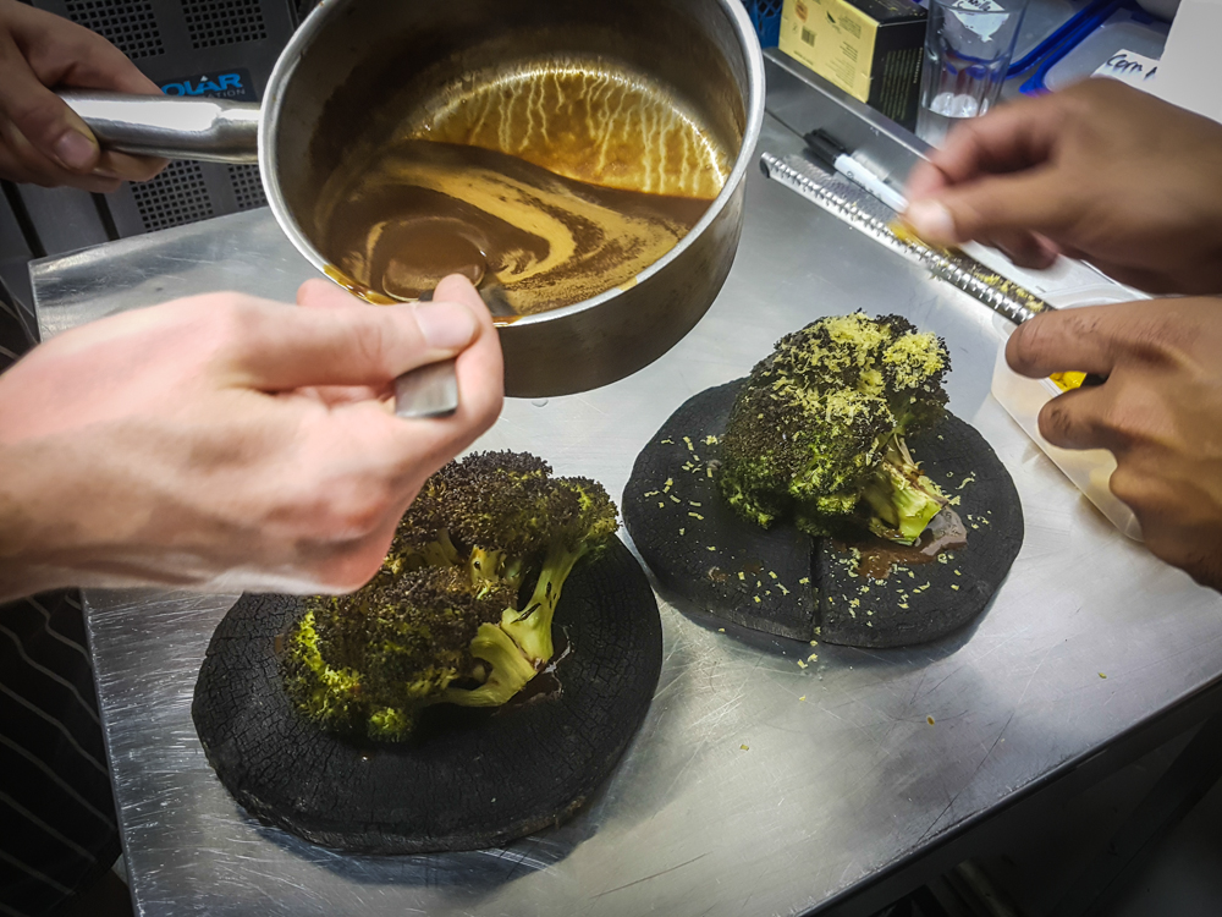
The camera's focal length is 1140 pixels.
Question: Depth to the microplane grater seen at (907, 246), please. Give it in m.
Answer: 0.567 metres

Question: I'd like to know the distance between the charred broccoli floret seen at (450, 599) and the blackened wood disc seen at (452, 748). Give it in m.
Answer: 0.072 metres

Question: The blackened wood disc seen at (452, 748): more than 0.2 metres from the lens or not? Answer yes or no.
Answer: yes

Question: In this picture, how far from the camera is the charred broccoli floret seen at (450, 599)? Give it in m.
Answer: 0.518 metres

